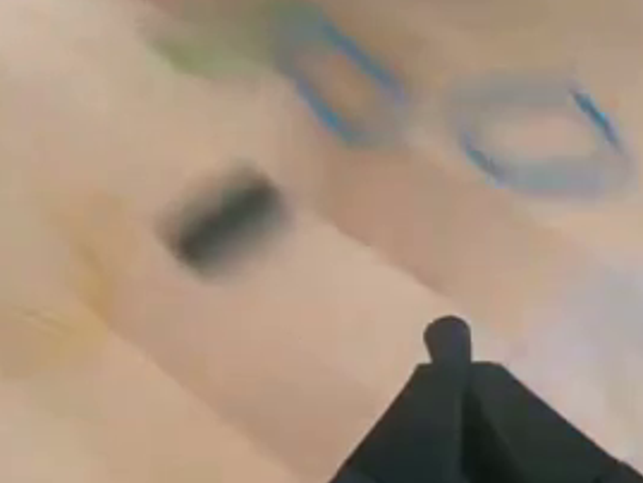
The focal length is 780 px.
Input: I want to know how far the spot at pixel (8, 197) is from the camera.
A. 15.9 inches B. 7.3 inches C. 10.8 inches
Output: A
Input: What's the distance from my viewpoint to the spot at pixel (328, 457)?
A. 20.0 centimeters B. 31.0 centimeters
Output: B
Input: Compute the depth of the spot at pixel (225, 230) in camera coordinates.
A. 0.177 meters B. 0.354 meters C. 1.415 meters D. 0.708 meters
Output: B
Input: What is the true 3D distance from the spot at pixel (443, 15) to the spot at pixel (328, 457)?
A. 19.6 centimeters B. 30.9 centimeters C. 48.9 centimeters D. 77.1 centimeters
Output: A
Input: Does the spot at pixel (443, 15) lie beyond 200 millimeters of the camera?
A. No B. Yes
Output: B
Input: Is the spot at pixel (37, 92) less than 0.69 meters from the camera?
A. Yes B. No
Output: A
